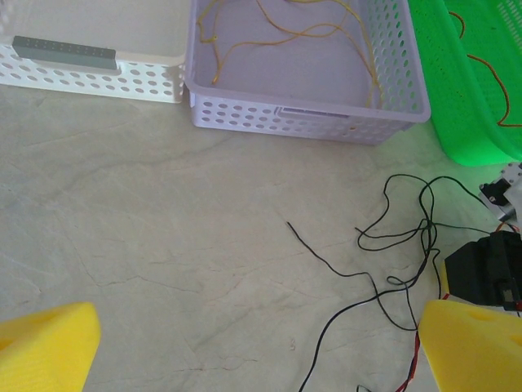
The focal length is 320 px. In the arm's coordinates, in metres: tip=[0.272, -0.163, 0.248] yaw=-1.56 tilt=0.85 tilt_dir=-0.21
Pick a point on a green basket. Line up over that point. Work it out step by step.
Green basket: at (466, 95)
Going straight down, the gripper lands at: (200, 320)
Error right in the image ~ 0.270 m
Error up in the image ~ 0.226 m
Image right, in the arm's axes = (cos(yaw), sin(yaw)) = (cos(-1.56), sin(-1.56)) = (0.011, -1.000)
Image up, in the arm's axes = (-sin(yaw), cos(yaw)) = (1.000, 0.011)
Move = error right * image right + error up * image up = 0.270 * (0.011, -1.000) + 0.226 * (1.000, 0.011) = (0.229, -0.268) m
Goal = tip + move = (0.272, -0.163) + (0.229, -0.268) = (0.501, -0.431) m
Distance to move = sqrt(0.229**2 + (-0.268)**2) = 0.353 m
Lined up before the move (within 0.02 m)? 0.353 >= 0.02, so no
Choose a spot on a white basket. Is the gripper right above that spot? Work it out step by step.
White basket: at (145, 32)
Going straight down, the gripper lands at: (200, 320)
Error right in the image ~ -0.083 m
Error up in the image ~ 0.325 m
Image right, in the arm's axes = (cos(yaw), sin(yaw)) = (cos(-1.56), sin(-1.56)) = (0.011, -1.000)
Image up, in the arm's axes = (-sin(yaw), cos(yaw)) = (1.000, 0.011)
Move = error right * image right + error up * image up = -0.083 * (0.011, -1.000) + 0.325 * (1.000, 0.011) = (0.324, 0.087) m
Goal = tip + move = (0.272, -0.163) + (0.324, 0.087) = (0.596, -0.076) m
Distance to move = sqrt(0.324**2 + 0.087**2) = 0.335 m
Lined up (within 0.02 m)? 0.335 >= 0.02, so no
